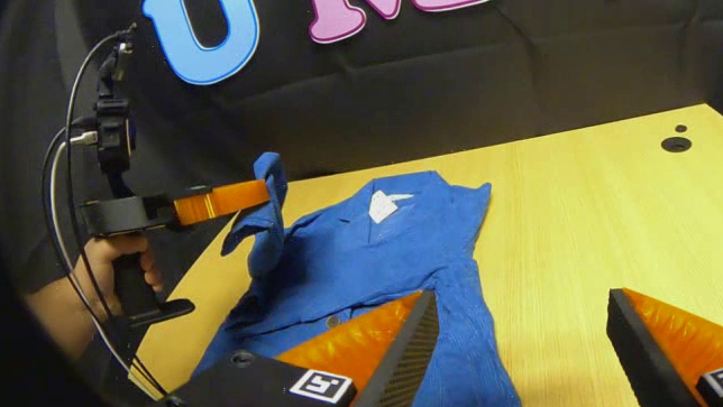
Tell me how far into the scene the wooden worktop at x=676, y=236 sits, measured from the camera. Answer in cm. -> The wooden worktop at x=676, y=236 sits about 29.5 cm away.
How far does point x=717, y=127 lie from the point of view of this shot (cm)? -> 37.8 cm or so.
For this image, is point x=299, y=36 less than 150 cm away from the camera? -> Yes.
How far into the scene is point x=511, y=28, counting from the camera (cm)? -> The depth is 48.9 cm.
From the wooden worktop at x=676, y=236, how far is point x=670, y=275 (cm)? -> Straight line: 6.9 cm.
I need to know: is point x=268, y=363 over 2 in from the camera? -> Yes.
